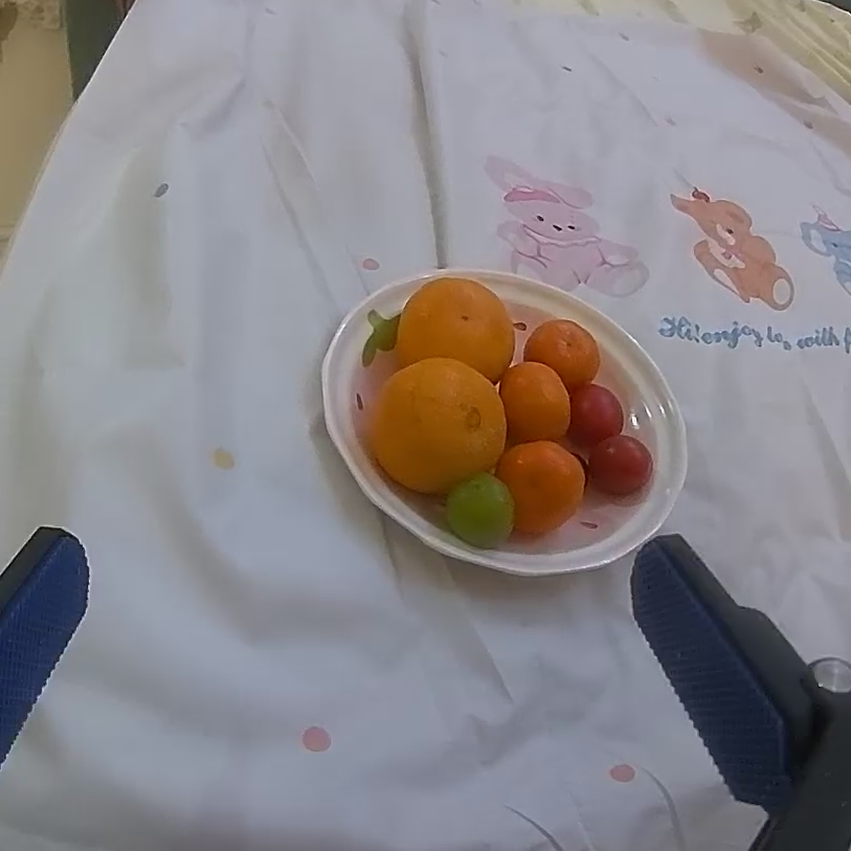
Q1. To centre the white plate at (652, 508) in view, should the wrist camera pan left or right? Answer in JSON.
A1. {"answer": "right"}

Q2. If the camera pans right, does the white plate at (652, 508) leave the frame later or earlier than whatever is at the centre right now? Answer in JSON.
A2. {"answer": "later"}

